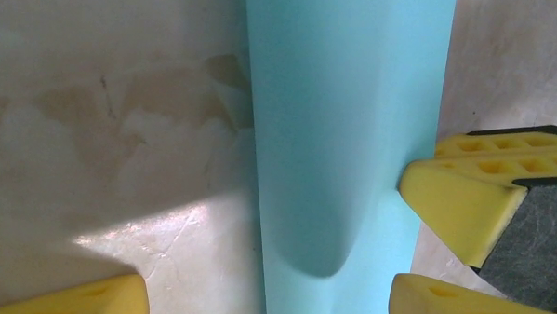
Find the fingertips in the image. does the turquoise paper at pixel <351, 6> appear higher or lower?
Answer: The turquoise paper at pixel <351, 6> is higher in the image.
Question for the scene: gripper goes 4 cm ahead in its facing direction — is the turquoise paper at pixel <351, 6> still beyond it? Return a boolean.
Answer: false
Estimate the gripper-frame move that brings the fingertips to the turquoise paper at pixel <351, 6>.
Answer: Go 0.8 in right, 2.6 in up and 1.1 in forward.
